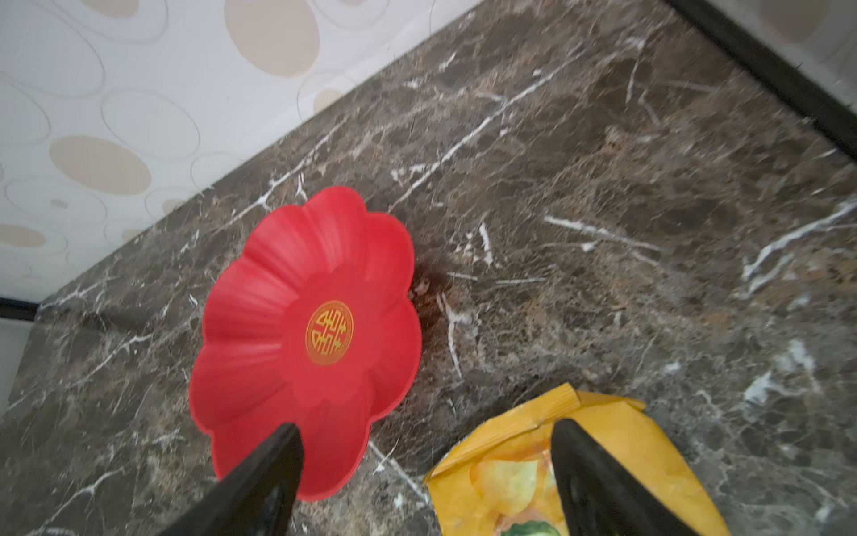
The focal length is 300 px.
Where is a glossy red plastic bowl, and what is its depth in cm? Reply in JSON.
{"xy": [308, 358], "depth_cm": 30.9}
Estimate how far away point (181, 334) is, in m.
0.405
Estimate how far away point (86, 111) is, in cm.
39.0
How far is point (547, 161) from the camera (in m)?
0.278
